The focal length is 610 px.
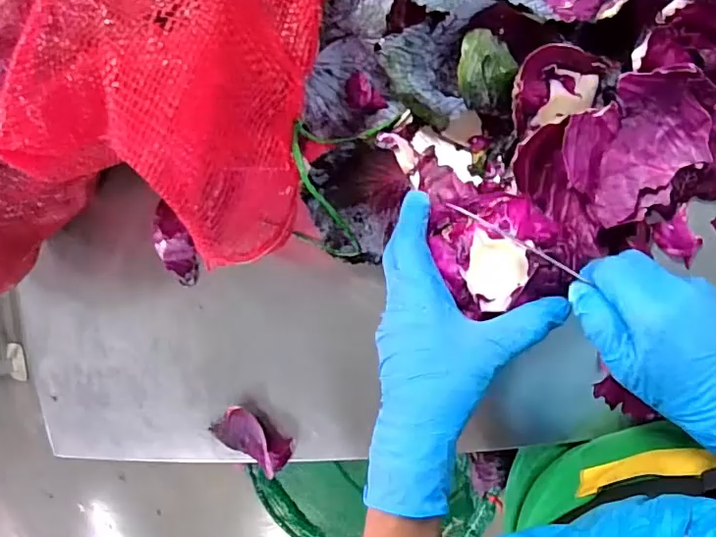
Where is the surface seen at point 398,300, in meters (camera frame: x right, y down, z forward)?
(0.025, 0.019, 0.371)

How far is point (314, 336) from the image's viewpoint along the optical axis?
528 mm

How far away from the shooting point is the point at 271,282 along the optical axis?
0.54m

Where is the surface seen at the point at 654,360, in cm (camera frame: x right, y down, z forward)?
(15.5, 5.0, 29.0)

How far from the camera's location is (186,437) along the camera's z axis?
23.72 inches

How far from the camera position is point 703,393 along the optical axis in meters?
0.28

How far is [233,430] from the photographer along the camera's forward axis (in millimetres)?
566

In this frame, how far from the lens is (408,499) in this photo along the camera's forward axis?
327mm

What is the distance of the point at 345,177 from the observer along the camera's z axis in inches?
19.20

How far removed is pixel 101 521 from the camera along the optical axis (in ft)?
5.97

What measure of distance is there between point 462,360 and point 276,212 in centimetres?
17.8

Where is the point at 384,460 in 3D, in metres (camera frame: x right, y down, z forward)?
(0.012, 0.111, 0.341)

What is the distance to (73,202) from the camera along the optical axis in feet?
1.93
